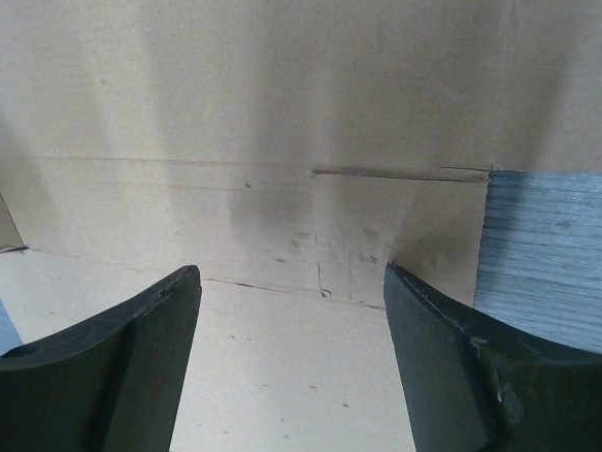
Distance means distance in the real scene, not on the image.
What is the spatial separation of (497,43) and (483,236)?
0.192 ft

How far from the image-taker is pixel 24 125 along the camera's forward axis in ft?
0.64

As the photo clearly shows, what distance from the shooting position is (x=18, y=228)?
9.55 inches

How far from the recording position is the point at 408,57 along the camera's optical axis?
11.5cm

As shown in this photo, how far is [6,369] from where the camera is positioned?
0.169 ft

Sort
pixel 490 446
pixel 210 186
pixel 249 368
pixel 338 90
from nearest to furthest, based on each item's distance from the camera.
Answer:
pixel 490 446 → pixel 338 90 → pixel 210 186 → pixel 249 368

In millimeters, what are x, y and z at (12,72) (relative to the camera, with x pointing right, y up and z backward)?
(-132, 70, -180)

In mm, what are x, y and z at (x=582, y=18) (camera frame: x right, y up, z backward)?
(68, 50, -97)

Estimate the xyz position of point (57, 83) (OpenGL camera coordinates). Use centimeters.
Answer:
(-10.6, 6.2, -17.2)

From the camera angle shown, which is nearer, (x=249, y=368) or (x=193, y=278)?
(x=193, y=278)

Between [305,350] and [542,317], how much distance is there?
0.10 m

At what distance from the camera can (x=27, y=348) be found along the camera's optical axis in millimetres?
76

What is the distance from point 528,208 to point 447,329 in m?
0.06

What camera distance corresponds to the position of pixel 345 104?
12.9cm

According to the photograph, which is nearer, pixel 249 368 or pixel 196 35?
pixel 196 35

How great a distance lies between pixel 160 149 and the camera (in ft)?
0.55

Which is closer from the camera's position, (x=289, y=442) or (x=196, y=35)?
(x=196, y=35)

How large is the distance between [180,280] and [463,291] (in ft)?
0.32

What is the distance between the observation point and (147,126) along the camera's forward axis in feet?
0.54

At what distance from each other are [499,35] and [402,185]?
0.05 m

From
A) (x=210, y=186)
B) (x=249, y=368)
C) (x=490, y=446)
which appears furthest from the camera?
(x=249, y=368)

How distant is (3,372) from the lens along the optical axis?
0.05m
